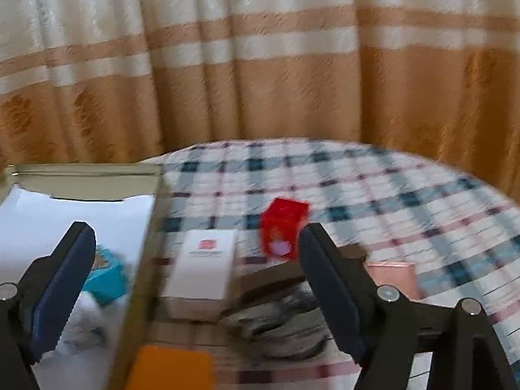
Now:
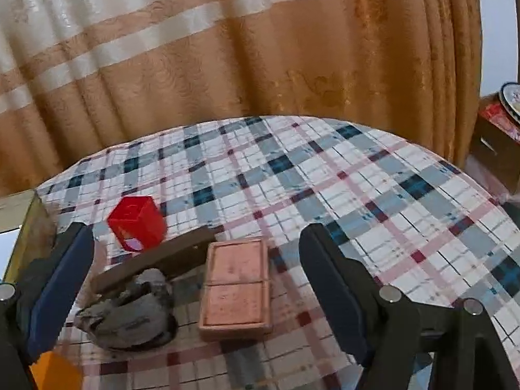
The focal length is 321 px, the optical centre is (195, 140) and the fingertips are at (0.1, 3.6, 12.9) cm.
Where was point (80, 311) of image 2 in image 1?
[227, 313]
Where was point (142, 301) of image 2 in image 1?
[319, 310]
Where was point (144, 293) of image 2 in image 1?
[316, 302]
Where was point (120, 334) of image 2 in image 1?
[289, 342]
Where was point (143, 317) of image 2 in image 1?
[316, 326]
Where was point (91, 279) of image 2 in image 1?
[239, 277]
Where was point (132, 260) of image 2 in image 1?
[289, 265]
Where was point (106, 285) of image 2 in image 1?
[258, 287]
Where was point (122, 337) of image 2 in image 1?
[290, 345]
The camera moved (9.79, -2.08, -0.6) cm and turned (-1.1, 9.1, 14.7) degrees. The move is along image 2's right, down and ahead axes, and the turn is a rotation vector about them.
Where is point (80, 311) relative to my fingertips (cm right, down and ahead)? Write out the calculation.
In image 1: (227, 313)
Lens distortion: too large to triangulate
Depth by eye ≈ 19.5 cm
Right of the camera ≈ -8.2 cm
Down from the camera ≈ 12.1 cm
From the fingertips = (right, down, depth) - fingertips = (-8.2, 12.1, 19.5) - (0.1, 3.6, 12.9) = (-8.3, 8.5, 6.6) cm
Between the fingers? no
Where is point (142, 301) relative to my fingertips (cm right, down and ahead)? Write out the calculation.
In image 1: (319, 310)
Lens distortion: too large to triangulate
Depth by eye ≈ 17.0 cm
Right of the camera ≈ -3.1 cm
Down from the camera ≈ 9.4 cm
From the fingertips = (right, down, depth) - fingertips = (-3.1, 9.4, 17.0) - (0.1, 3.6, 12.9) = (-3.2, 5.8, 4.1) cm
Between the fingers? no
